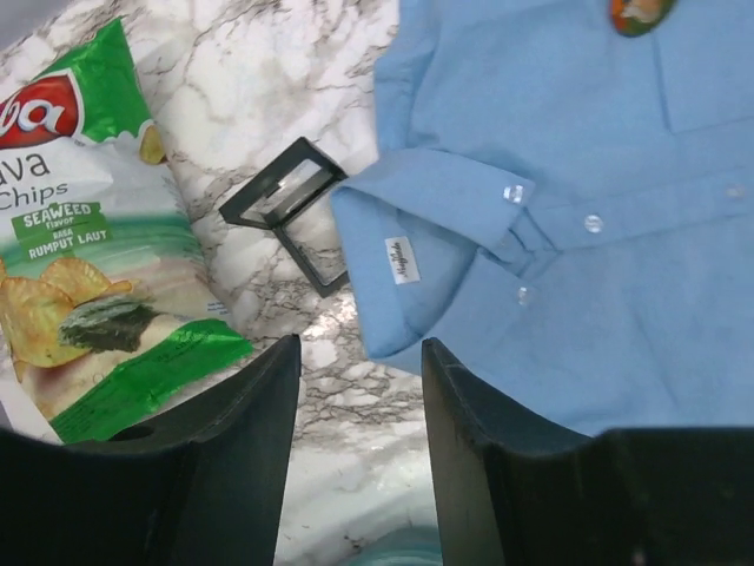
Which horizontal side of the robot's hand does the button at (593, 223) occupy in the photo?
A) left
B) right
B
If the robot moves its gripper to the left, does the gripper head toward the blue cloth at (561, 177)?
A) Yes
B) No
B
